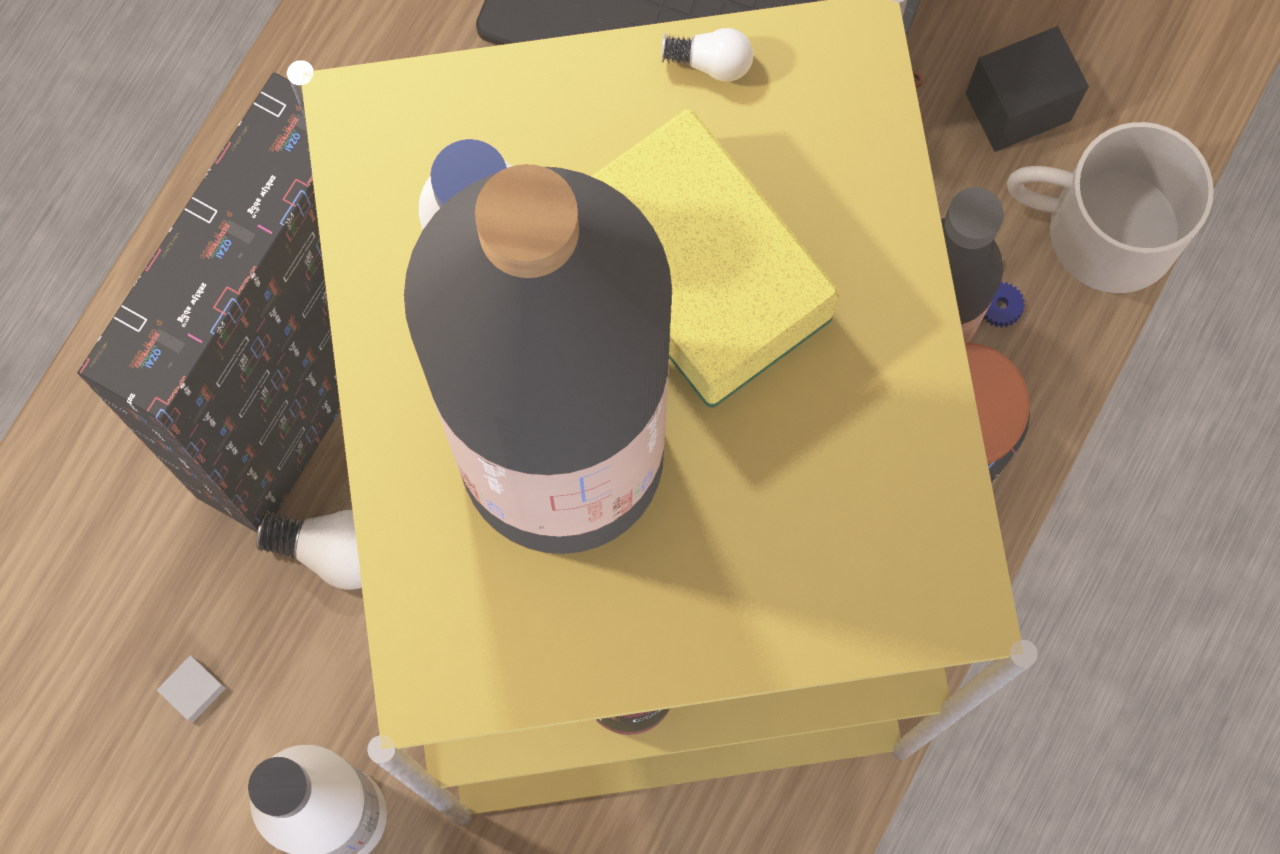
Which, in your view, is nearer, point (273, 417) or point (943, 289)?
point (943, 289)

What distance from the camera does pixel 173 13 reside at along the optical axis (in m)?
2.259

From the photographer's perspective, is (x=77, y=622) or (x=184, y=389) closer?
(x=184, y=389)

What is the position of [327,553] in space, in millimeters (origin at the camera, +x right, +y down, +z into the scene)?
(-191, 77, 1323)

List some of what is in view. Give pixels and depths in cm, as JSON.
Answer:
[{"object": "bottle", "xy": [316, 803], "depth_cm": 114.5}, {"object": "gear", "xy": [1011, 306], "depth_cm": 140.0}]

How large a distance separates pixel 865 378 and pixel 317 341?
42.8 cm

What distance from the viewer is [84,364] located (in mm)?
1084

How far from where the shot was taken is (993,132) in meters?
1.420

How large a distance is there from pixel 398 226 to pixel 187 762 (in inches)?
20.06

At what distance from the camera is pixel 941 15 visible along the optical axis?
1457 millimetres

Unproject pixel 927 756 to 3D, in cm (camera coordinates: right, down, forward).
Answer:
(27.5, 31.5, 207.7)

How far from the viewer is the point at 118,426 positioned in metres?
1.389

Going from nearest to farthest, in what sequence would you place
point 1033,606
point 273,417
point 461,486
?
point 461,486 < point 273,417 < point 1033,606

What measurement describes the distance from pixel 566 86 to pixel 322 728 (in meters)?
0.526

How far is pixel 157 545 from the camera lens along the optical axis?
4.496 ft

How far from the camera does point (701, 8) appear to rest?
4.739 ft

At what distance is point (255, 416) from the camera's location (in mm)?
1224

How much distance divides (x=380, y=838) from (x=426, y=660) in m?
0.445
